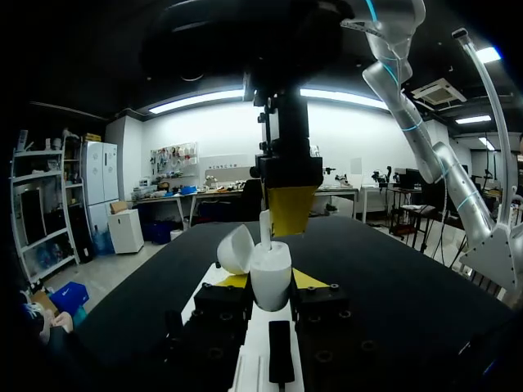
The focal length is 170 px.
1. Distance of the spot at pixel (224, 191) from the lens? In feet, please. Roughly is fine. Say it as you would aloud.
nine feet
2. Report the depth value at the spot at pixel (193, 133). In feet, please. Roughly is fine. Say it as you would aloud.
ten feet
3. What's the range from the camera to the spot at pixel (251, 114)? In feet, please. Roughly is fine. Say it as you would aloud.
ten feet
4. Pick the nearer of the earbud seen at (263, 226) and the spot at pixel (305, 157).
the spot at pixel (305, 157)
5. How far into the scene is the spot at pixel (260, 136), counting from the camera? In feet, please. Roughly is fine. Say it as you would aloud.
ten feet
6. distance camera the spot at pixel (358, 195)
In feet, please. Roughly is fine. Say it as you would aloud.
seven feet
